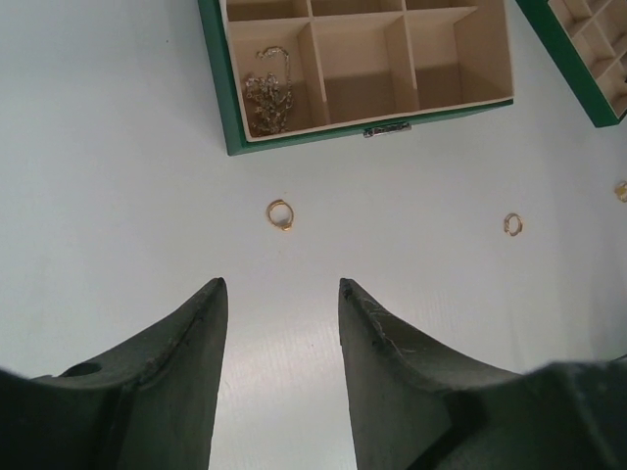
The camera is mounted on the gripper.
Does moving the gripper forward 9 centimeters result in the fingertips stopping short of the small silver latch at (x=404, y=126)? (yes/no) Yes
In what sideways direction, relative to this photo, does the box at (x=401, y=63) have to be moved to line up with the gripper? left
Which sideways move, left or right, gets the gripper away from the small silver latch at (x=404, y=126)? left
